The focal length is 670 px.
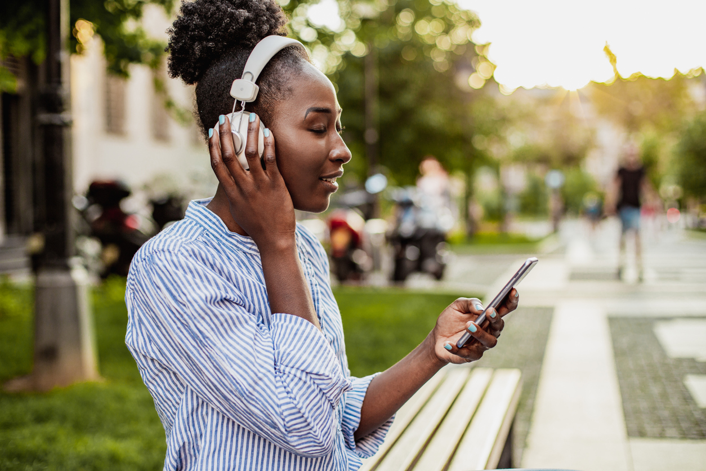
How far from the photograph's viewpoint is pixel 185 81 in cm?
156

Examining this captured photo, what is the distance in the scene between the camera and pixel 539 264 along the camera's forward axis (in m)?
13.1

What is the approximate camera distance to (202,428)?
1.30 meters

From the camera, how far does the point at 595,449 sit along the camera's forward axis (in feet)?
11.2

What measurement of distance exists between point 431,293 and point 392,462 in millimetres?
6819

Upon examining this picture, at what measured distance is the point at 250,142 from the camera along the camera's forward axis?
1.28 meters

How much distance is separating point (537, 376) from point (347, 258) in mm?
5671

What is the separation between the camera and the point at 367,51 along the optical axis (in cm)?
1677

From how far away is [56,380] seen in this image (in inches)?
177

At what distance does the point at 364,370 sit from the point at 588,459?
6.06 feet

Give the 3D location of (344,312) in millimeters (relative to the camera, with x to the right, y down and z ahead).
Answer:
(-93, 820, 7180)

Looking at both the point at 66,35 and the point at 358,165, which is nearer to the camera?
the point at 66,35

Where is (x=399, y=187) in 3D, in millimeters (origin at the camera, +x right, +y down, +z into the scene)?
(1730, -1792, 25062)

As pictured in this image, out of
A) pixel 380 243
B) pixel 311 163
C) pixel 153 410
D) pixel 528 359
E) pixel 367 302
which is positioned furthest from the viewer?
pixel 380 243

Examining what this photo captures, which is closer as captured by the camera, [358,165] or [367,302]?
[367,302]

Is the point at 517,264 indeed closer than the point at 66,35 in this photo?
No

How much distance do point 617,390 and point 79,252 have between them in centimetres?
821

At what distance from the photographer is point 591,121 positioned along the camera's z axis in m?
70.1

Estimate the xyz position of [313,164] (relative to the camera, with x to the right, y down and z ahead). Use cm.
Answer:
(-8, -15, 141)

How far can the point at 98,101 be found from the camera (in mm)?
17531

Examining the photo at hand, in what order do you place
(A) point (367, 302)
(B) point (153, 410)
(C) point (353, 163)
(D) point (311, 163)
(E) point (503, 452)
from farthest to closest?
(C) point (353, 163) > (A) point (367, 302) > (B) point (153, 410) > (E) point (503, 452) > (D) point (311, 163)

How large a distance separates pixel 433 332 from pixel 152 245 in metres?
0.63

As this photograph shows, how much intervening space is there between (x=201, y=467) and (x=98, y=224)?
29.8 feet
